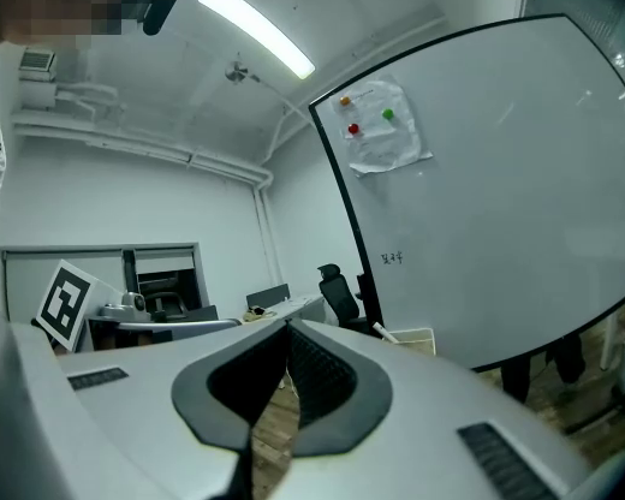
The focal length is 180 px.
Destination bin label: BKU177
> State how much farther from the camera the point at <185, 121> is than the point at <355, 129>. Answer in feet. Number only.
4.5
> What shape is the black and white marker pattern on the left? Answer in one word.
Square
> Camera-wise, the point at <433, 236> or the point at <277, 198>, which is closer?
point at <433, 236>
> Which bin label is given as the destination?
The destination bin label is BKU177.
> In this image, which is closer: the point at <168, 304> or the point at <275, 222>?
point at <168, 304>
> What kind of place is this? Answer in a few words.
An office-like indoor room
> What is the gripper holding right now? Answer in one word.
Nothing
> What's the z-distance of the pinned sheet at <381, 126> from the camera in feet? Number only.
1.4
